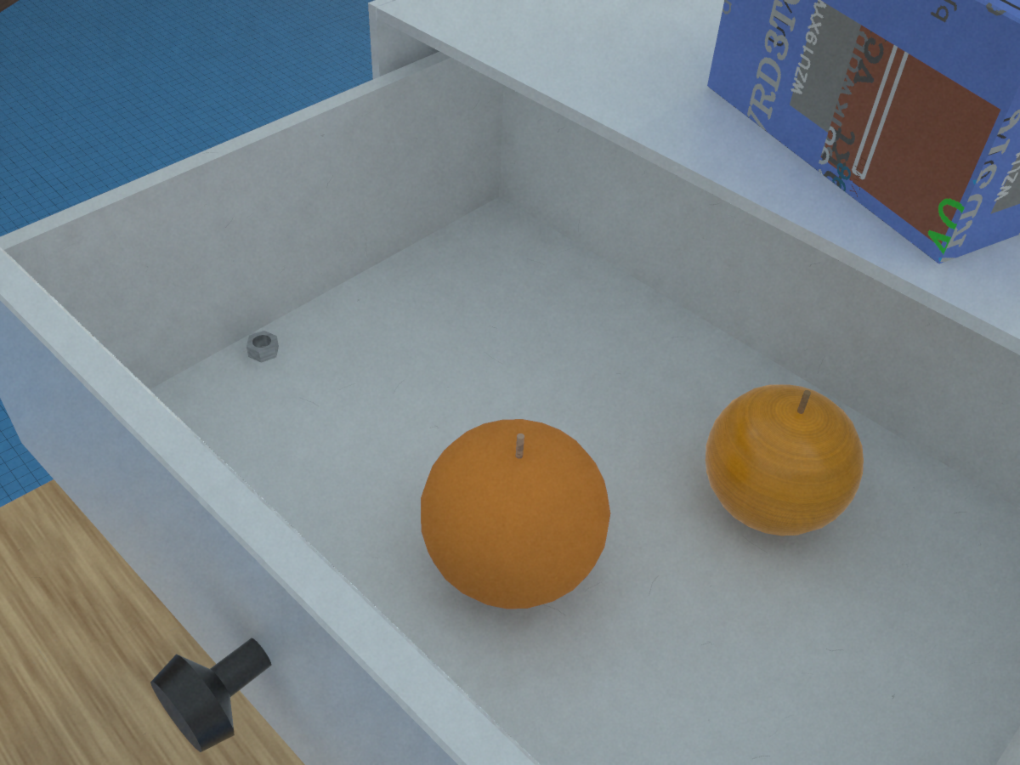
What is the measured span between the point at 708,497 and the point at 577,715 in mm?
113

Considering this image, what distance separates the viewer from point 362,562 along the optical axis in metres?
0.374

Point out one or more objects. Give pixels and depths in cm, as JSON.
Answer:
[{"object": "nut", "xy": [260, 342], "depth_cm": 45.4}]

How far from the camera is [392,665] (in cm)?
21.6

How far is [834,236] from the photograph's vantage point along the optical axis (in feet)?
1.061

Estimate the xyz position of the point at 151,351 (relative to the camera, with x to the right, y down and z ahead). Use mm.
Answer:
(-155, -13, 423)

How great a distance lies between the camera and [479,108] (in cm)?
49.7

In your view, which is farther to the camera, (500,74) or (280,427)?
(280,427)

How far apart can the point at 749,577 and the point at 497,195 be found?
10.53 inches

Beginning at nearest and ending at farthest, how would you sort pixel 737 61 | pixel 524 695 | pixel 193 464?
1. pixel 193 464
2. pixel 524 695
3. pixel 737 61

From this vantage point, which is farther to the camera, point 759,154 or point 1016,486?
point 1016,486

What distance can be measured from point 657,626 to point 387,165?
25.0 centimetres

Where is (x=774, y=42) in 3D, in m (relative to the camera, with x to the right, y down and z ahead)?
(0.095, -0.121, 0.349)

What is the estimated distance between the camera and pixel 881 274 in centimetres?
31.4

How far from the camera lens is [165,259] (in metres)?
0.402

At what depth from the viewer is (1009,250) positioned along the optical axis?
1.057ft

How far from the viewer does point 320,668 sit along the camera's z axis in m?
0.243

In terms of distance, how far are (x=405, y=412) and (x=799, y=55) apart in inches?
8.42
